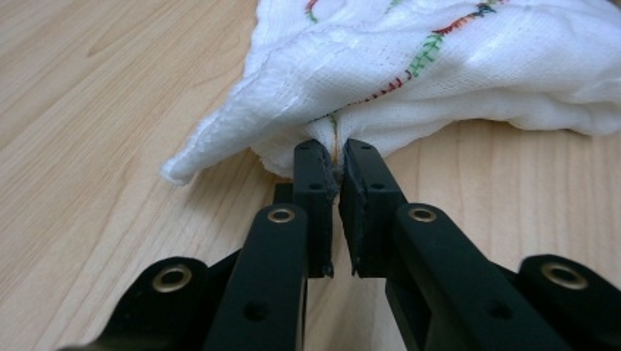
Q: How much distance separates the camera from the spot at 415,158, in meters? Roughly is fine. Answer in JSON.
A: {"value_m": 0.13}
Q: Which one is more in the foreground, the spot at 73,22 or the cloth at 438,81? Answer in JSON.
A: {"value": "cloth at 438,81"}
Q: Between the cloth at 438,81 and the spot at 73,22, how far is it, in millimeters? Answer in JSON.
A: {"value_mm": 196}
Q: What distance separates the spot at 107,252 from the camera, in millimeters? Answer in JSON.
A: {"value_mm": 114}
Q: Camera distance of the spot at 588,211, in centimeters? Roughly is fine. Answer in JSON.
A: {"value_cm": 12}
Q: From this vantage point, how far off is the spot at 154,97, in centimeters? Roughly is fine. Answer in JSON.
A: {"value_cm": 15}
